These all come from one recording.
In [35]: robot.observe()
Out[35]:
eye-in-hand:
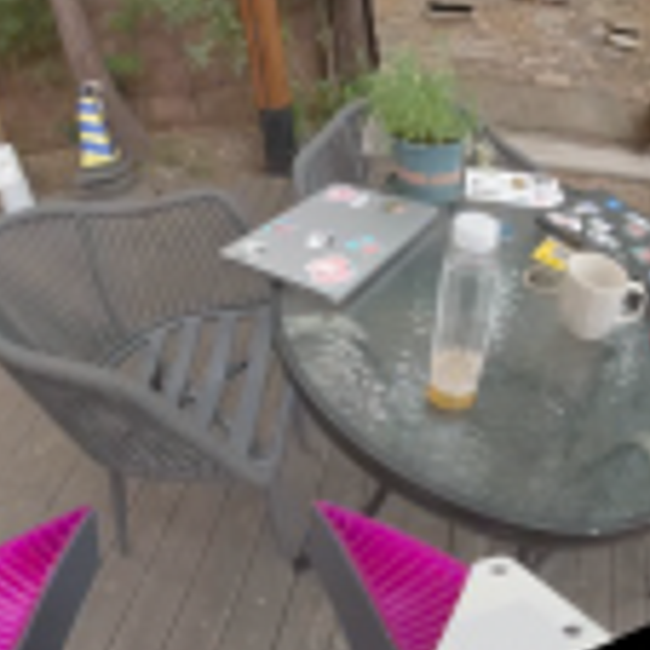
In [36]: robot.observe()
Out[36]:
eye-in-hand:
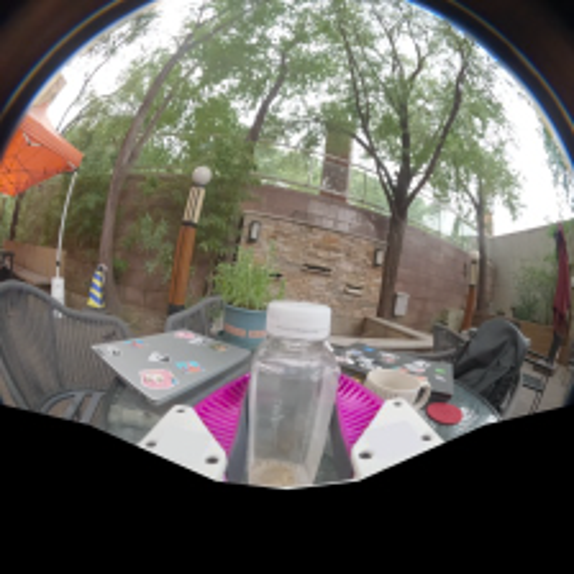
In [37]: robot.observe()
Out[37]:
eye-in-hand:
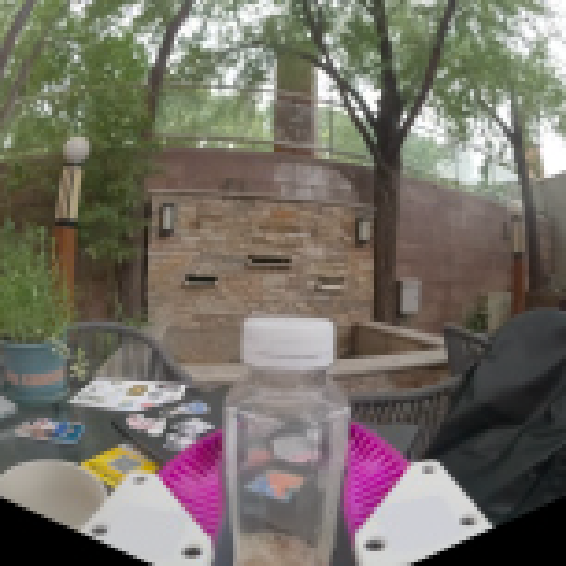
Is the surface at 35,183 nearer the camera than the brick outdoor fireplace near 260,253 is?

Yes.

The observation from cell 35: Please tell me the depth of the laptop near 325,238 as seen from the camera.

The z-distance from the camera to the laptop near 325,238 is 78.1 cm.

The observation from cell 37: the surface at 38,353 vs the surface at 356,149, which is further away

From the camera's viewpoint, the farther of the surface at 38,353 and the surface at 356,149 is the surface at 356,149.

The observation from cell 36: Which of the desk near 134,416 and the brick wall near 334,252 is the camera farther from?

Of the desk near 134,416 and the brick wall near 334,252, the more distant from the viewpoint is the brick wall.

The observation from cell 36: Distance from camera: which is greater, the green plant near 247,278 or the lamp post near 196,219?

Of the green plant near 247,278 and the lamp post near 196,219, the camera is farther from the lamp post.

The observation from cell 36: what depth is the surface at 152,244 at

The distance between the lens and the surface at 152,244 is 212.0 cm.

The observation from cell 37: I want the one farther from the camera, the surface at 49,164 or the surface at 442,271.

Comparing how far the surface at 49,164 and the surface at 442,271 are from the camera, the farther is the surface at 442,271.

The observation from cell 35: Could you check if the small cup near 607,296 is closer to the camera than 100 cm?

Yes.

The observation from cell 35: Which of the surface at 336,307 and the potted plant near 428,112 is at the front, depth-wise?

Measured from the camera, the closer of the surface at 336,307 and the potted plant near 428,112 is the surface at 336,307.

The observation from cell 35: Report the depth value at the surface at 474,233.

Seen from the camera, the surface at 474,233 lies at a depth of 47.6 cm.

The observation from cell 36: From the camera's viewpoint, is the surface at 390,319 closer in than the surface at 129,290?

No.

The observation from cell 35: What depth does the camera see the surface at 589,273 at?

The surface at 589,273 has a depth from the camera of 62.4 cm.

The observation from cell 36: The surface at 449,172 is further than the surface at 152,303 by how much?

Relative to the surface at 152,303, the surface at 449,172 is further back by 42.7 cm.

